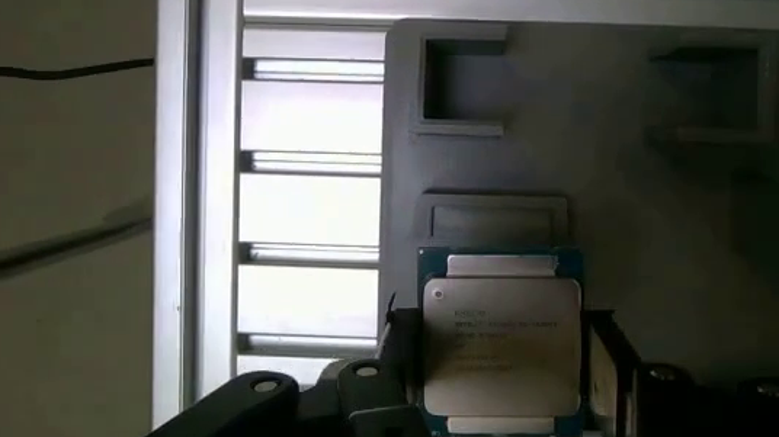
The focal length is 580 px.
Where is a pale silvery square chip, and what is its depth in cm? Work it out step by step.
Position in the image: (502, 337)
Endpoints: (425, 346), (580, 346)
Span in pixels = 580 - 425 = 155 px
True span ≈ 4.1 cm
Distance from the camera = focal length * true span / span in pixels = 580 * 4.1 / 155 = 15.3 cm
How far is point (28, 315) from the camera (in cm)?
108.4
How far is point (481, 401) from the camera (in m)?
0.153
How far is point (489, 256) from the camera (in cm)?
15.7
